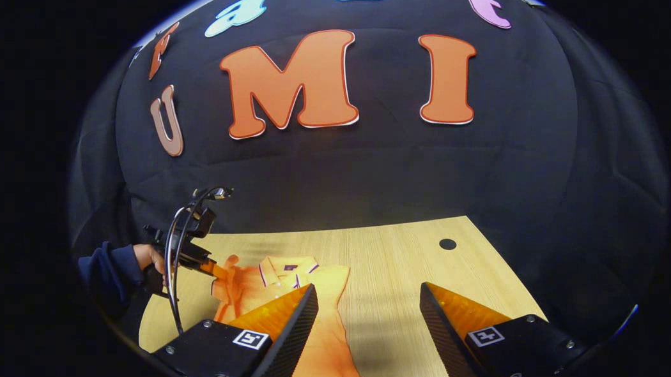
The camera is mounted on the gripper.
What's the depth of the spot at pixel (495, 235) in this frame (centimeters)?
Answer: Around 62 cm.
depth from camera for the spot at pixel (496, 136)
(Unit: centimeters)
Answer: Around 43 cm.
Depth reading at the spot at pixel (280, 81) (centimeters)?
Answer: Around 42 cm.
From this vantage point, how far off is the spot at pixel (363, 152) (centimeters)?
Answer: Around 51 cm.
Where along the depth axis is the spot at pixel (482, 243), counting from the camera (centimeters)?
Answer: Around 47 cm.
